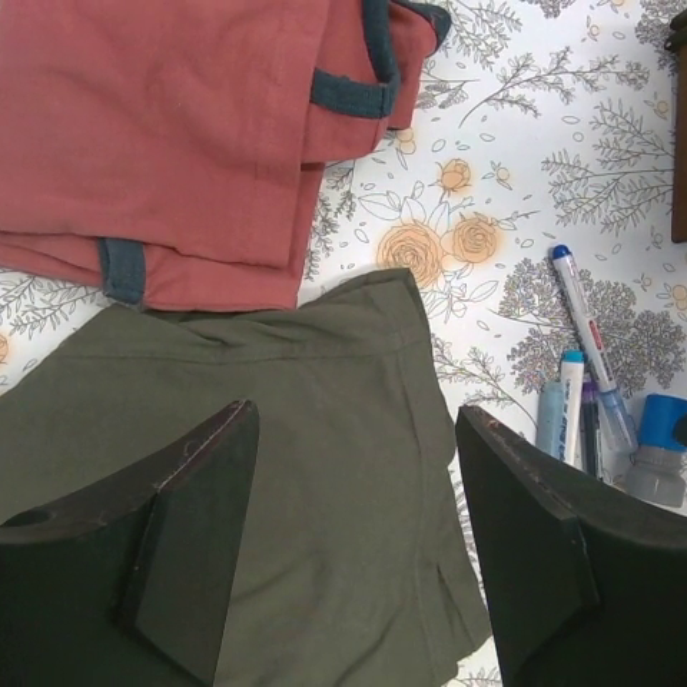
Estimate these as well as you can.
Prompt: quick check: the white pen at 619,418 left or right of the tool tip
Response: right

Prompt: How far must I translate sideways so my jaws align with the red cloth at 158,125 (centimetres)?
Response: 10.0 centimetres to the left

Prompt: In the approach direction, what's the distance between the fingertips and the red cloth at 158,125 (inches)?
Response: about 7.0 inches

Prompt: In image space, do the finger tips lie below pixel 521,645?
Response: no

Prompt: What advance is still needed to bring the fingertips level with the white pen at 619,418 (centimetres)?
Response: about 10.6 centimetres

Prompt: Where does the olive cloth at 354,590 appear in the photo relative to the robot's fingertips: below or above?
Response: below

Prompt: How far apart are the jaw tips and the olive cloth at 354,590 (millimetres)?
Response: about 182 millimetres

